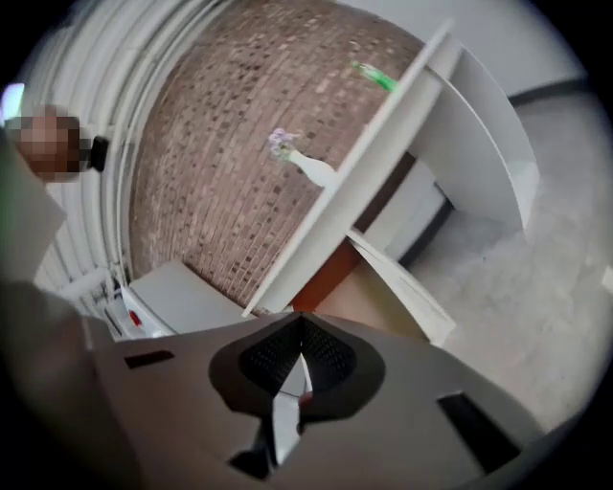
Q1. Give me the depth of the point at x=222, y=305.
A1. 1025 mm

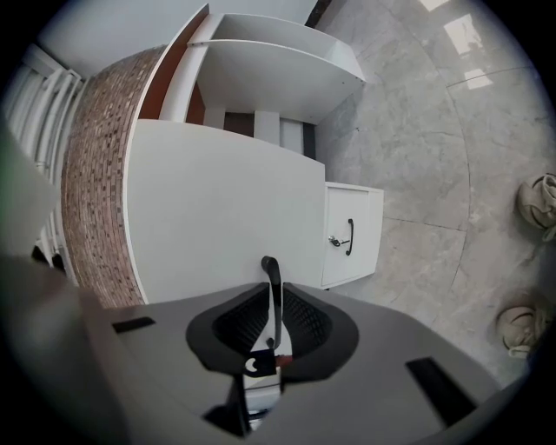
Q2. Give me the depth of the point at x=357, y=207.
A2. 386 mm

